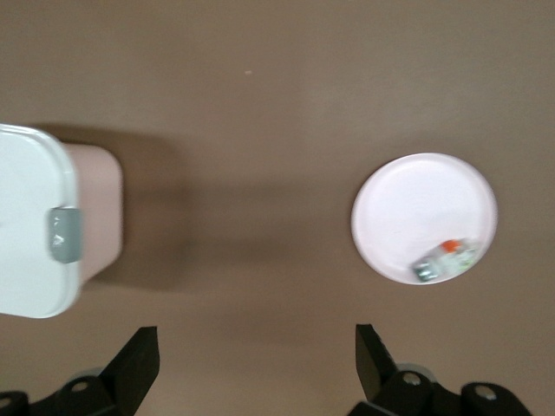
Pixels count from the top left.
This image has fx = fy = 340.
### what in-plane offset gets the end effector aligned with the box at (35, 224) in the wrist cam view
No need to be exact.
0.28 m to the left, 0.01 m up

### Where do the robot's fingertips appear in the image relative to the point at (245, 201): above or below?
below

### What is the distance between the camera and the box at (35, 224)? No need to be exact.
0.39 m

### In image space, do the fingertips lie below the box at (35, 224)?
yes

